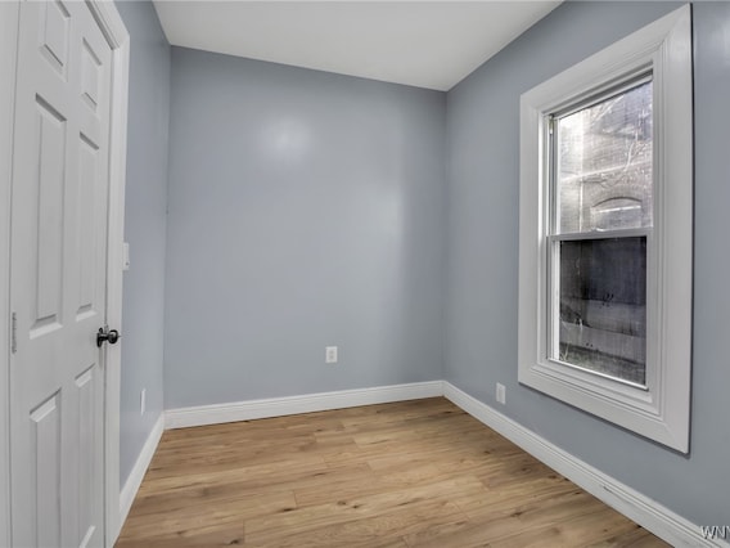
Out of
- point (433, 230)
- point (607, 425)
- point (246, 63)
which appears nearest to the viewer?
point (607, 425)

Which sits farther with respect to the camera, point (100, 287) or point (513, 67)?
point (513, 67)

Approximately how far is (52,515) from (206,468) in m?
1.10

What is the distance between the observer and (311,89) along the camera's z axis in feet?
9.37

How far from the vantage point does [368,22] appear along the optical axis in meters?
2.29

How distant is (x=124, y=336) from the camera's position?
5.57 feet

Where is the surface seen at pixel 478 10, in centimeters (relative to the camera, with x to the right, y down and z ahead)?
(66, -152, 218)

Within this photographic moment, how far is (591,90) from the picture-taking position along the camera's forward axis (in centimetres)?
194

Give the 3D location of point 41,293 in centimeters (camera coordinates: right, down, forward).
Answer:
(-87, 5, 101)

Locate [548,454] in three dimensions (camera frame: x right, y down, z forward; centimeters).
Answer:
(105, 104, 215)

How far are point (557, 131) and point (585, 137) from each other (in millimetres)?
197

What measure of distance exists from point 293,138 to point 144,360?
179 cm

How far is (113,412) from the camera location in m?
1.52

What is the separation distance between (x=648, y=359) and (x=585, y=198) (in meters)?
0.89

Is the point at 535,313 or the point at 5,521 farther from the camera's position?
the point at 535,313

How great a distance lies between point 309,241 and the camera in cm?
286

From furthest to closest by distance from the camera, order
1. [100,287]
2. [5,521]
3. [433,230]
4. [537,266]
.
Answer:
[433,230] → [537,266] → [100,287] → [5,521]

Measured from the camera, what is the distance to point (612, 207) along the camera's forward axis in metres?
1.91

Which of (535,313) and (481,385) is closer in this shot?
(535,313)

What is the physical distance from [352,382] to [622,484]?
71.2 inches

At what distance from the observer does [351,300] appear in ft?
9.79

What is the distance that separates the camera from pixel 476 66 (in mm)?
2792

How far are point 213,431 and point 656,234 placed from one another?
275 centimetres
